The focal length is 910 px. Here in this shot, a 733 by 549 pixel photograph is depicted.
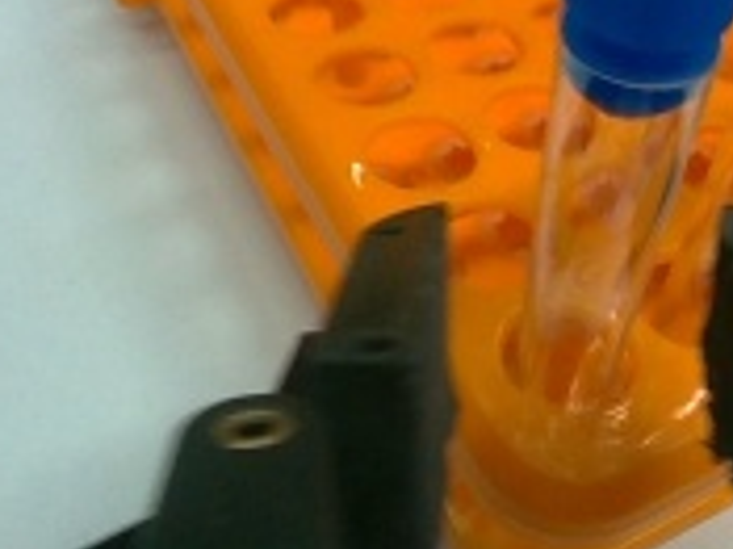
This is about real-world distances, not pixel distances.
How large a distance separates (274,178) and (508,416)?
0.085 meters

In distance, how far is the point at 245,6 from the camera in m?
0.178

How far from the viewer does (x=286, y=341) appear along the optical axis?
0.187 meters

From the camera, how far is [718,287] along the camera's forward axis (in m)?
0.092

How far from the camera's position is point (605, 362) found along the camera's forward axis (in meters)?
0.113

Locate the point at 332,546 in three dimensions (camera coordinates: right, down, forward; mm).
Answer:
(-2, 18, 63)

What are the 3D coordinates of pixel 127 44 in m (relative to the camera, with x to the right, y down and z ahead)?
(-0.062, -0.061, 0.252)

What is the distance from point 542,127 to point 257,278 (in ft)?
0.235

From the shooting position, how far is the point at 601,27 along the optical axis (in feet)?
0.206

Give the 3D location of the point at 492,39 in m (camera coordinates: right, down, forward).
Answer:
(0.024, -0.045, 0.173)

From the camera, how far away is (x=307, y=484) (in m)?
0.067

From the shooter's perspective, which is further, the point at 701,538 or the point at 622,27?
the point at 701,538

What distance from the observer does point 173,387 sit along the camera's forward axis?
0.182m

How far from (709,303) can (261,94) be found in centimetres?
9.7

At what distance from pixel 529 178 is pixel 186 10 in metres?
0.109

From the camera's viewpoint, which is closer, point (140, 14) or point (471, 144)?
point (471, 144)

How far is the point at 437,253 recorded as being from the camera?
93 millimetres

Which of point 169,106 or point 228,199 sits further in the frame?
point 169,106

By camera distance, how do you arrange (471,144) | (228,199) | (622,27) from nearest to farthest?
(622,27), (471,144), (228,199)

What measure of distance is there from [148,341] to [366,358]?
0.121 meters

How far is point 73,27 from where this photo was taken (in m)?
0.257

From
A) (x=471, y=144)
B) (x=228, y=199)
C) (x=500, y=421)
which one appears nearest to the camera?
(x=500, y=421)

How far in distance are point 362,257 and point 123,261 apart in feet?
0.395
